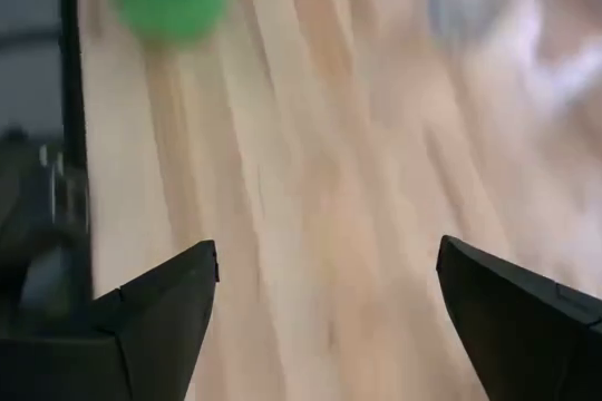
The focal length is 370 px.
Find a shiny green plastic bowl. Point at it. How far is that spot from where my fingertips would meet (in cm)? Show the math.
Where the fingertips would meet: at (336, 260), depth ≈ 10.9 cm
Shiny green plastic bowl: at (162, 20), depth ≈ 33.6 cm
Ahead = object depth - fingertip depth = 33.6 - 10.9 = 22.7 cm
Right of the fingertips ≈ -14.0 cm
Down from the fingertips ≈ -18.4 cm
Total distance = sqrt(ahead^2 + right^2 + down^2) = sqrt(22.7^2 + (-14.0)^2 + (-18.4)^2) = 32.4 cm
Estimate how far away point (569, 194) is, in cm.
34.4
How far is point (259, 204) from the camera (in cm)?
33.1
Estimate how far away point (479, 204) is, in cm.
33.8
